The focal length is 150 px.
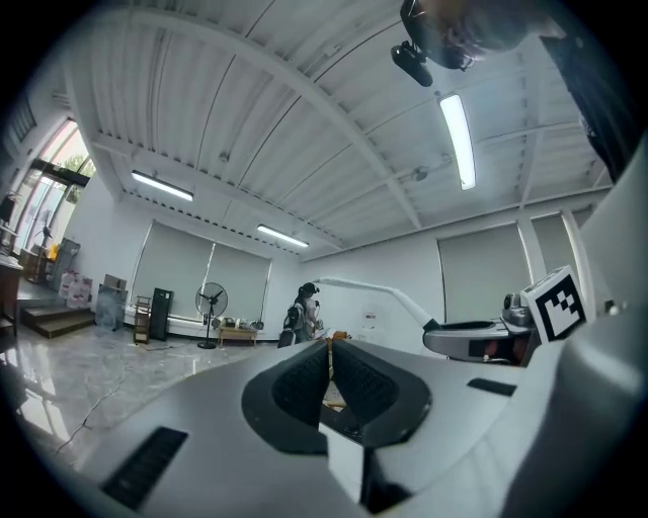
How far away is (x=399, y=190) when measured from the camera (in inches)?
67.80

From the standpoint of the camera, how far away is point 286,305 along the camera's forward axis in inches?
174.03

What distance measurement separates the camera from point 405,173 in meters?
1.592

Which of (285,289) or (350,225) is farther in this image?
(285,289)

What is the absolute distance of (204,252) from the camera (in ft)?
10.444

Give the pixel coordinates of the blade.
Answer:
(409,304)

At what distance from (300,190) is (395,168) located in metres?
1.380

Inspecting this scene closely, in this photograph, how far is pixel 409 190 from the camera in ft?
6.339

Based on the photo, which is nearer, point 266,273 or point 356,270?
point 356,270

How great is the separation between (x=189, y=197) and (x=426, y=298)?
418.6 centimetres

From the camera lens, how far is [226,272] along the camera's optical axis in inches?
137.77

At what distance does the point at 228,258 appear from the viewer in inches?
141.46

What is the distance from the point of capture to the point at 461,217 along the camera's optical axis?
2009mm

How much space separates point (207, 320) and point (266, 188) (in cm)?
323.4

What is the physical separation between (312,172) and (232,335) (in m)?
3.776

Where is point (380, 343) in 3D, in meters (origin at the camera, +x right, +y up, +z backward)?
(1.019, -1.567, -2.597)

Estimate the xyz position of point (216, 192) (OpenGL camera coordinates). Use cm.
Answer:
(-168.9, 105.0, -193.8)

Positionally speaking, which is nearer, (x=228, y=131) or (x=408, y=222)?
(x=228, y=131)
